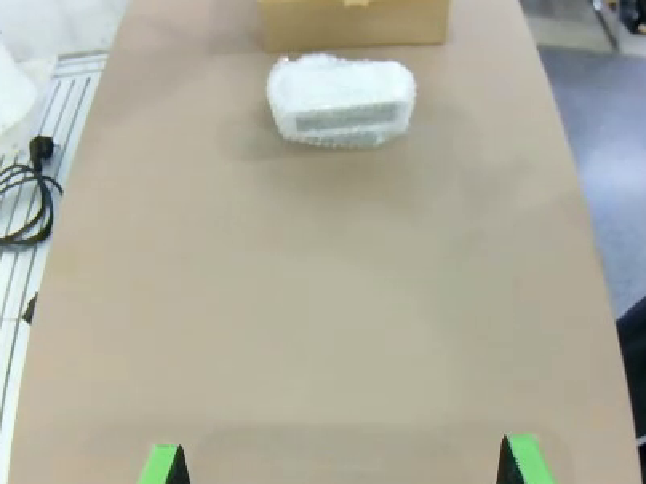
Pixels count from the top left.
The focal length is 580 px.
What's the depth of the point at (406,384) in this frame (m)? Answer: 0.510 meters.
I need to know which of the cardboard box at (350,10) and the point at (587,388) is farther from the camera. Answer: The cardboard box at (350,10).
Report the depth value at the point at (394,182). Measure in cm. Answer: 62.8 centimeters.
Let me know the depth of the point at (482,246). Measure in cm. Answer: 58.2 centimeters.
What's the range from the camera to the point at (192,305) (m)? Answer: 0.562 meters.
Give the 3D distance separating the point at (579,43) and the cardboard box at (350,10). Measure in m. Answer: 1.786 meters.
